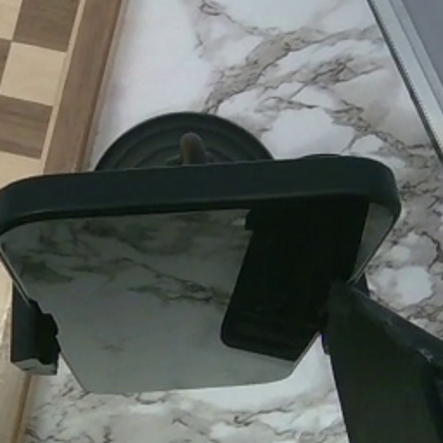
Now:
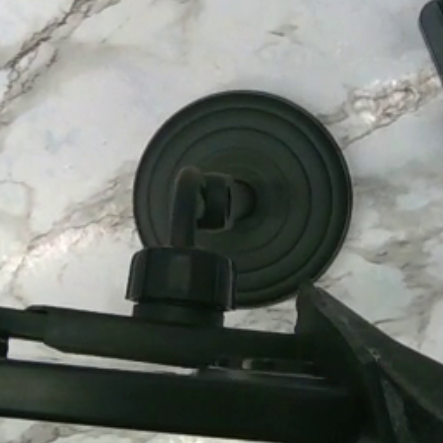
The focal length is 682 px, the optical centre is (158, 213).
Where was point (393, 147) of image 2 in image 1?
out of view
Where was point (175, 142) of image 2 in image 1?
out of view
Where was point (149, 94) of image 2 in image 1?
out of view
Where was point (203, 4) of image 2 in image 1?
out of view
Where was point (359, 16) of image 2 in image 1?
out of view
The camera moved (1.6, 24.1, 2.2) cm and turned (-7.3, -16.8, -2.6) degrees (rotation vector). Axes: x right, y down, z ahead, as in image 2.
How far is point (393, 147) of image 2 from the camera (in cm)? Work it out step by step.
In image 1: out of view, so can't triangulate
Depth by eye ≈ 34.0 cm
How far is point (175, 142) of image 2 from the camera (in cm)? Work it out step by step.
In image 1: out of view, so can't triangulate
Depth by eye ≈ 35.4 cm
